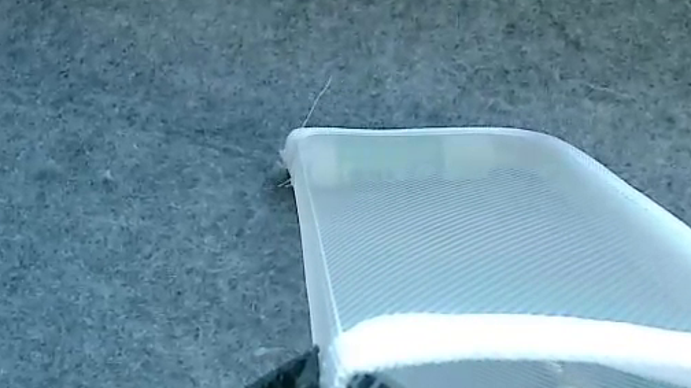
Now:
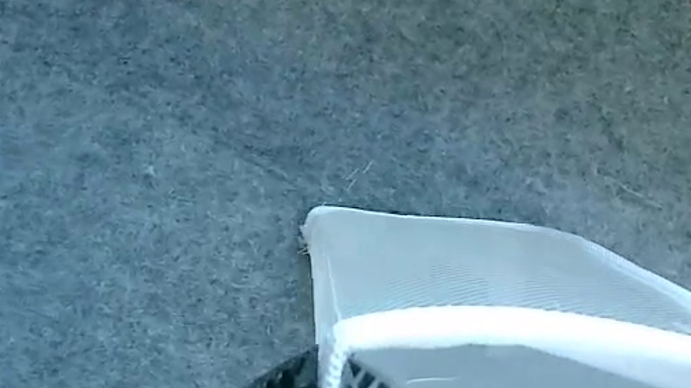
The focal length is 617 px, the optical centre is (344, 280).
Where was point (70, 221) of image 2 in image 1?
[39, 241]
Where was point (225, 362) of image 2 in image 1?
[216, 350]
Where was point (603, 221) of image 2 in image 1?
[578, 125]
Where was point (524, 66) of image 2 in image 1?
out of view
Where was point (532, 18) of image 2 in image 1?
out of view
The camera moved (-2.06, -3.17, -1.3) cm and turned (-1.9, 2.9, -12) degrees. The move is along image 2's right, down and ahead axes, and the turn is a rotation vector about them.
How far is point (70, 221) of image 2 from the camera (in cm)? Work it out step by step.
Same point in image 1: (39, 241)
Lens distortion: small
Corrected for the turn = (39, 241) rotated by (1.9, -2.9, 12) degrees = (15, 151)
Disparity in y = 151 - 221 = -70 px
Pixels from centre = 151 - 280 = -129 px
Depth = (focal length * move down - pixels from centre * move ahead) / disparity = (617 * (-3.17) - (-129) * (-1.3)) / (-70) = (-1955.89 - 167.7) / (-70) = -2123.59 / (-70) = 30.3 cm
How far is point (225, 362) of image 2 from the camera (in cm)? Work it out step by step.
Same point in image 1: (216, 350)
Lens distortion: small
Corrected for the turn = (216, 350) rotated by (1.9, -2.9, 12) degrees = (174, 299)
Disparity in y = 299 - 362 = -63 px
Pixels from centre = 299 - 280 = 19 px
Depth = (focal length * move down - pixels from centre * move ahead) / disparity = (617 * (-3.17) - 19 * (-1.3)) / (-63) = (-1955.89 - (-24.7)) / (-63) = -1931.19 / (-63) = 30.7 cm
